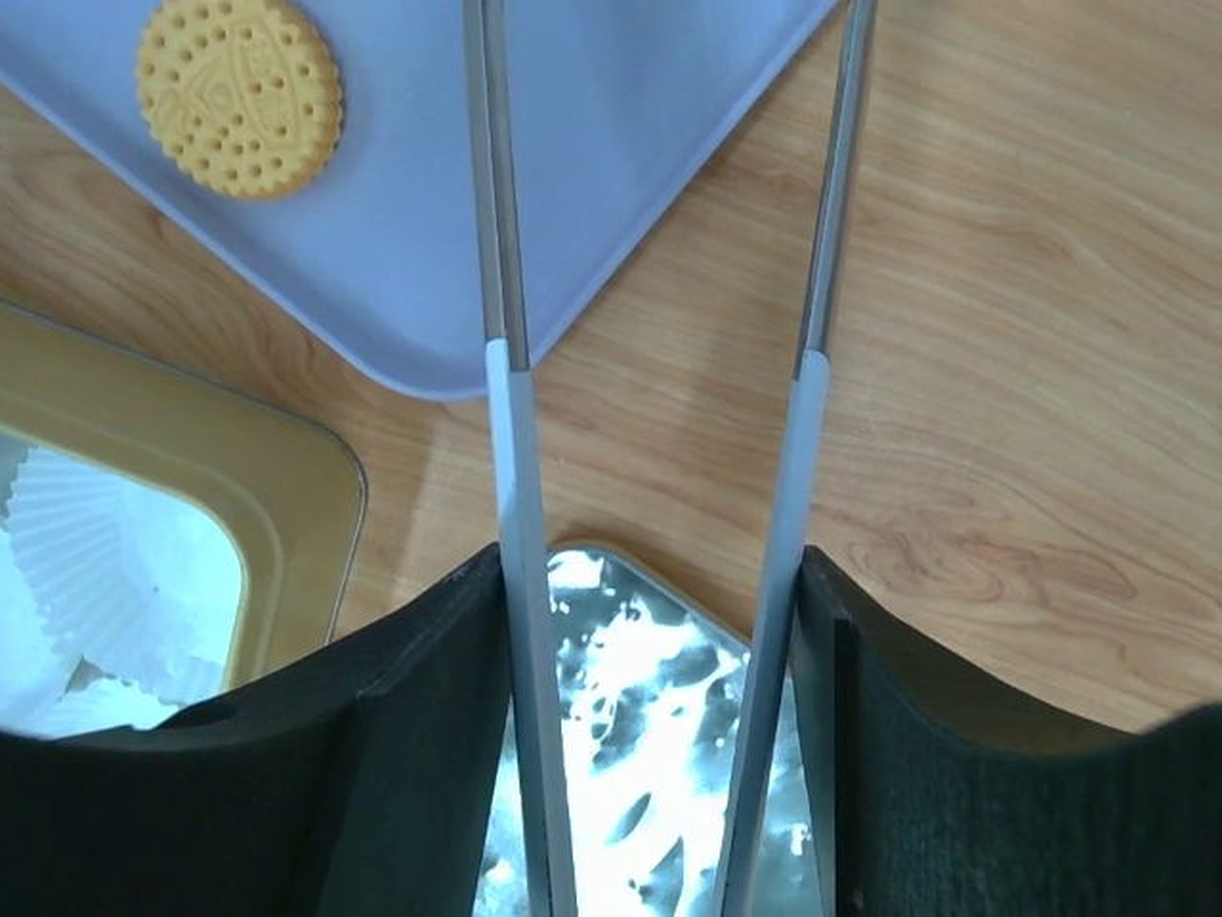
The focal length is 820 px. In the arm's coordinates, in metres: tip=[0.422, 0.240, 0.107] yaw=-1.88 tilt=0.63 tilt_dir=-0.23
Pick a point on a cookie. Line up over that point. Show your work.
Cookie: pixel (237, 75)
Spot straight below the gripper: (683, 454)
Error right in the picture ≈ -0.104 m
Error up in the picture ≈ 0.096 m
Picture right, in the arm's axes = (cos(yaw), sin(yaw)) = (cos(-1.88), sin(-1.88)) = (-0.304, -0.953)
Picture up, in the arm's axes = (-sin(yaw), cos(yaw)) = (0.953, -0.304)
Move = error right * picture right + error up * picture up = -0.104 * (-0.304, -0.953) + 0.096 * (0.953, -0.304) = (0.123, 0.070) m
Target = tip + move = (0.422, 0.240) + (0.123, 0.070) = (0.545, 0.310) m
Distance to move = sqrt(0.123^2 + 0.070^2) = 0.142 m
Lined up before moving (within 0.02 m)? 0.142 >= 0.02, so no
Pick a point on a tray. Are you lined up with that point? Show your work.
Tray: pixel (642, 75)
Spot straight below the gripper: (683, 454)
Error right in the picture ≈ -0.009 m
Error up in the picture ≈ 0.096 m
Picture right, in the arm's axes = (cos(yaw), sin(yaw)) = (cos(-1.88), sin(-1.88)) = (-0.304, -0.953)
Picture up, in the arm's axes = (-sin(yaw), cos(yaw)) = (0.953, -0.304)
Move = error right * picture right + error up * picture up = -0.009 * (-0.304, -0.953) + 0.096 * (0.953, -0.304) = (0.094, -0.021) m
Target = tip + move = (0.422, 0.240) + (0.094, -0.021) = (0.516, 0.219) m
Distance to move = sqrt(0.094^2 + (-0.021)^2) = 0.096 m
Lined up (within 0.02 m)? 0.096 >= 0.02, so no
